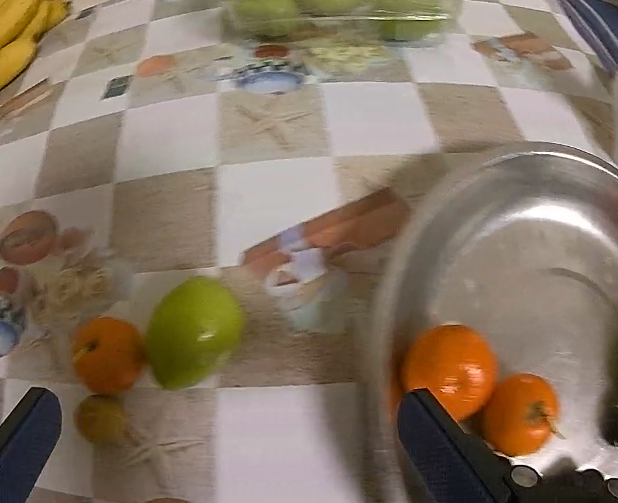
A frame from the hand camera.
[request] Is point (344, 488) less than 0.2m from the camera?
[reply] yes
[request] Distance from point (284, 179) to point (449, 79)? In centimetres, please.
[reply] About 14.7cm apart.
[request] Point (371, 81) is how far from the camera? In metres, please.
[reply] Its depth is about 0.251m.
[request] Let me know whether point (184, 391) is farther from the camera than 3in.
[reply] yes
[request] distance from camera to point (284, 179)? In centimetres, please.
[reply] I'd estimate 22.0cm.
